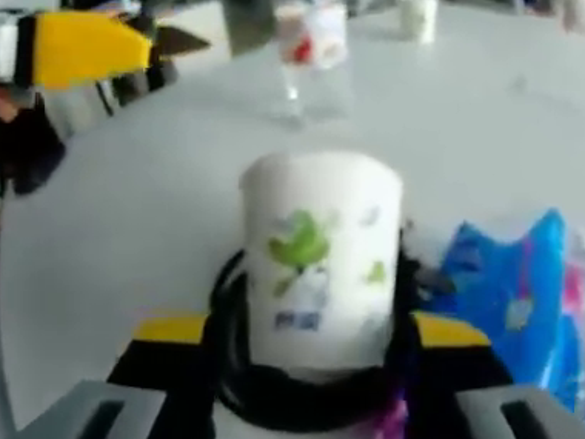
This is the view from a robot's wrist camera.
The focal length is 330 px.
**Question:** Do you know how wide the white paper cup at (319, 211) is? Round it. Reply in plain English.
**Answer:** It measures about 2 inches.

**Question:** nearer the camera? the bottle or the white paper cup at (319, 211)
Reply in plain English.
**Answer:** The white paper cup is closer to the camera.

